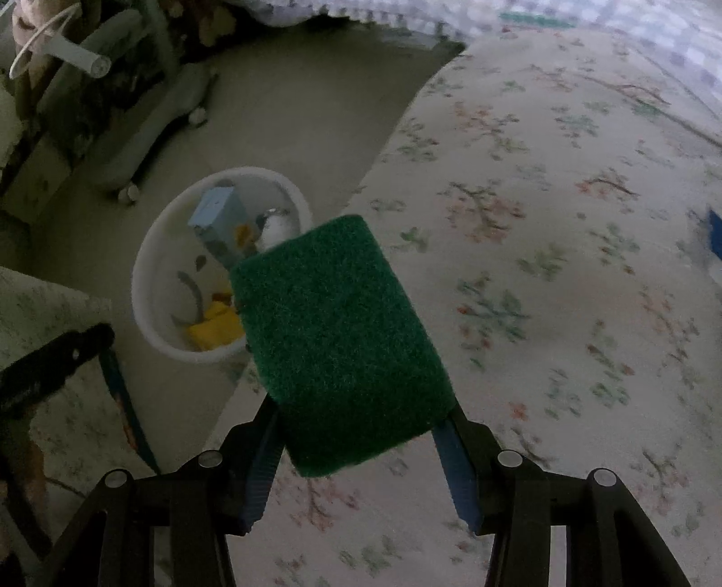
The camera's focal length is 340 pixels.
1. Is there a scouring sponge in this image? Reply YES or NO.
YES
